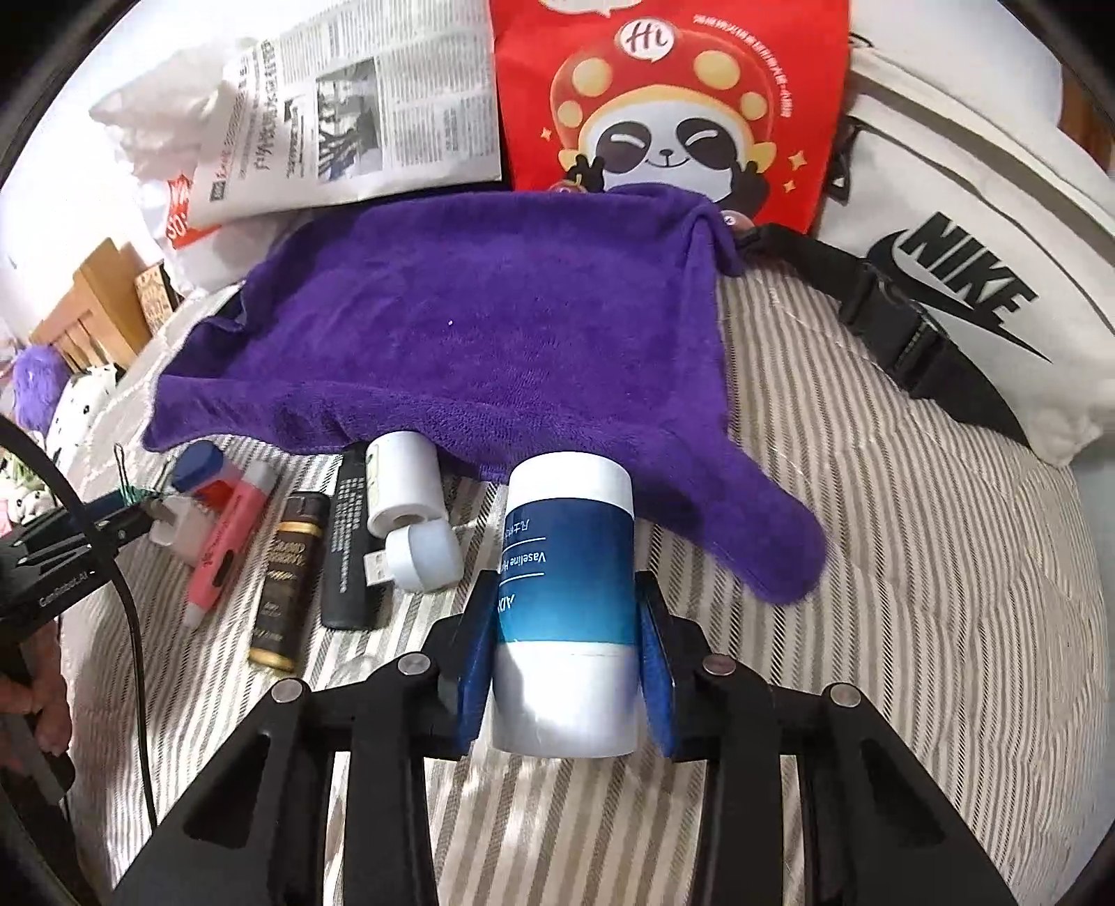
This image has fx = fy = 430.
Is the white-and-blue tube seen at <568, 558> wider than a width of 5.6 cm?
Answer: no
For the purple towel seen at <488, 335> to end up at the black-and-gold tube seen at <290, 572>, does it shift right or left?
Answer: left
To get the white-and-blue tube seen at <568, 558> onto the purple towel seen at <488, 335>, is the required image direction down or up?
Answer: up
